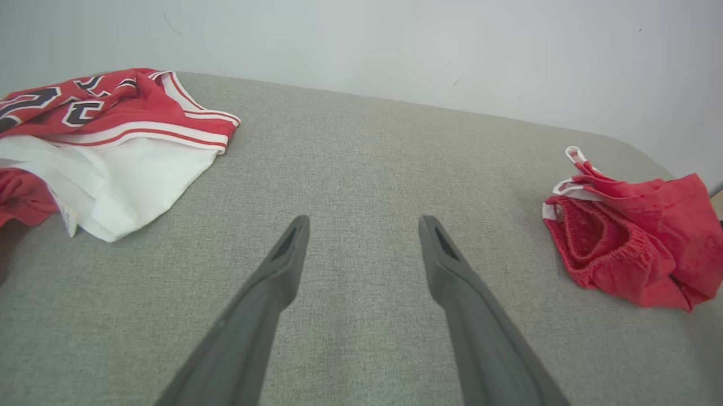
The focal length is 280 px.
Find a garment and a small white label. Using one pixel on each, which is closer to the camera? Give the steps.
Garment: at (636, 232), depth ≈ 19.8 cm
Small white label: at (69, 215), depth ≈ 17.0 cm
Depths: 17.0 < 19.8
Closer: small white label
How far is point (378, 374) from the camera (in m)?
0.164
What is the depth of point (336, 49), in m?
0.527
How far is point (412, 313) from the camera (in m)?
0.190
